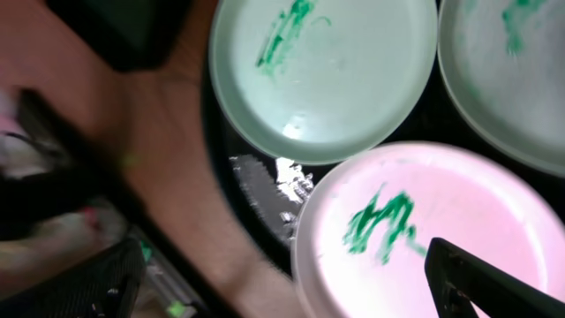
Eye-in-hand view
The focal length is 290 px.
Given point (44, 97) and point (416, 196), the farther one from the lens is point (44, 97).
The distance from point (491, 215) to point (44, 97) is 588 mm.
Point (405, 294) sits 229 mm from the camera.
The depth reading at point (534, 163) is 179 mm.
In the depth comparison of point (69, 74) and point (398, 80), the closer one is point (398, 80).
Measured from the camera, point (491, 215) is 199 mm away.
